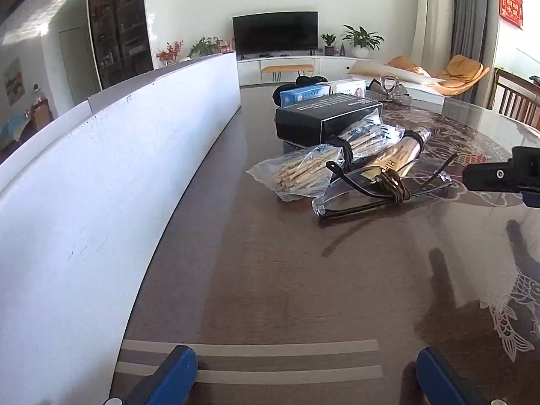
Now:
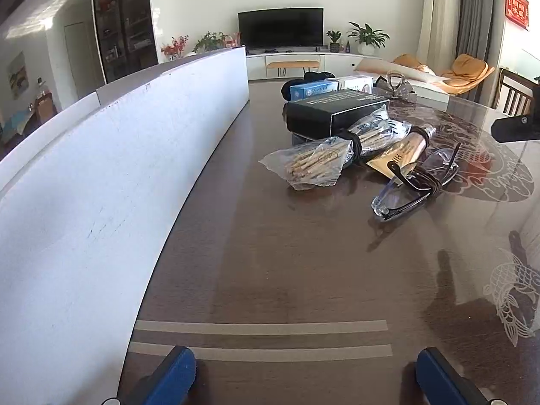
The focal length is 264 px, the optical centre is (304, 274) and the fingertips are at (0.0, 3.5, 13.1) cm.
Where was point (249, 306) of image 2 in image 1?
[239, 326]
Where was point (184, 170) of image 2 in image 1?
[170, 183]
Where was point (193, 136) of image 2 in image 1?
[179, 147]
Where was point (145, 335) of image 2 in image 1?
[132, 355]
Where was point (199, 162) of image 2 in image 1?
[187, 173]
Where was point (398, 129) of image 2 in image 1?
[391, 134]
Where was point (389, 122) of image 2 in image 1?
[382, 127]
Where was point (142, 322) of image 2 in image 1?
[128, 341]
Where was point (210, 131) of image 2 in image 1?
[198, 141]
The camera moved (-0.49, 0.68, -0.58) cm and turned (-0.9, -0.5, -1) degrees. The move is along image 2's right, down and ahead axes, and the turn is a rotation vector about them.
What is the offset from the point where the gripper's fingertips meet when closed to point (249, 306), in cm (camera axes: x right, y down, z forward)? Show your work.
Same point in image 1: (239, 326)
Lens distortion: too large to triangulate
Estimated depth ≈ 13.3 cm
Right of the camera = (x − centre x) × depth / focal length = (249 − 304) × 13.3 / 264 = -2.8 cm
Down from the camera = (y − centre y) × depth / focal length = (306 − 274) × 13.3 / 264 = 1.6 cm
Offset = (right, down, depth) − fingertips = (-2.8, 1.6, 13.3) − (0.0, 3.5, 13.1) = (-2.8, -1.9, 0.2) cm
Between the fingers? maybe
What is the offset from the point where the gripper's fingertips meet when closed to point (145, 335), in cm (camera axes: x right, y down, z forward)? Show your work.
Same point in image 1: (132, 355)
Lens distortion: too large to triangulate
Estimated depth ≈ 12.1 cm
Right of the camera ≈ -8.5 cm
Down from the camera ≈ 3.3 cm
Offset = (right, down, depth) − fingertips = (-8.5, 3.3, 12.1) − (0.0, 3.5, 13.1) = (-8.5, -0.2, -1.0) cm
Between the fingers? no
